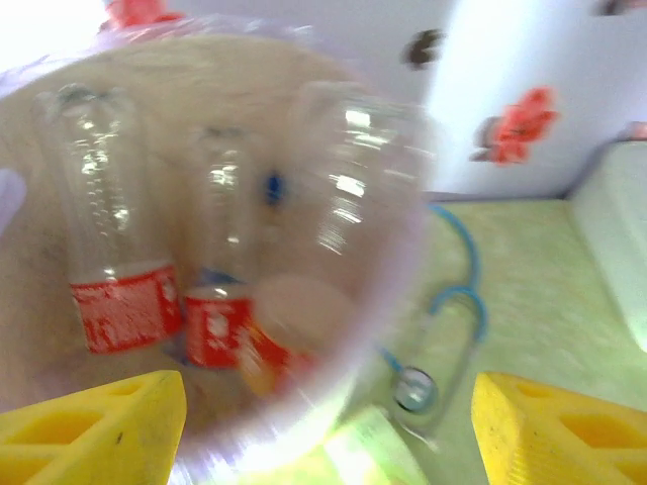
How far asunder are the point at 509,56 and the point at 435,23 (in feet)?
0.300

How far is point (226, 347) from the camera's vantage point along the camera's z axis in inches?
10.30

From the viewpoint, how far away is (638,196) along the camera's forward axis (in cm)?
45.4

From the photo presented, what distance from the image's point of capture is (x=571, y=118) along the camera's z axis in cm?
47.4

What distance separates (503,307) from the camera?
1.562 feet

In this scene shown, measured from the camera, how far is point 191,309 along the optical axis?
0.869ft

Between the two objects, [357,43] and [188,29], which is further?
[357,43]

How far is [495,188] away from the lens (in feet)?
1.870

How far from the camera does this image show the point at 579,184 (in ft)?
1.777

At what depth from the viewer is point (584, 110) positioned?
0.465 m

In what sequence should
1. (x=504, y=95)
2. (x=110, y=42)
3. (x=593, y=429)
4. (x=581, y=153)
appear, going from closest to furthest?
(x=593, y=429)
(x=110, y=42)
(x=504, y=95)
(x=581, y=153)

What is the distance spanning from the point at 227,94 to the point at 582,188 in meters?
0.485

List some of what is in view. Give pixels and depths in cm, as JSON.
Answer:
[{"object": "bin", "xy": [223, 91], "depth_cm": 27.5}]

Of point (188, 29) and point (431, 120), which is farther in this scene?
point (431, 120)

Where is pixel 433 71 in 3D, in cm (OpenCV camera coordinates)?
(11.6, -18.1, 41.7)

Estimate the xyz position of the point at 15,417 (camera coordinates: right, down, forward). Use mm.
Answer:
(-52, 30, 67)

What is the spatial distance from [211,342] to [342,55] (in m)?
0.303

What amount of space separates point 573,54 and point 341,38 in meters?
0.243
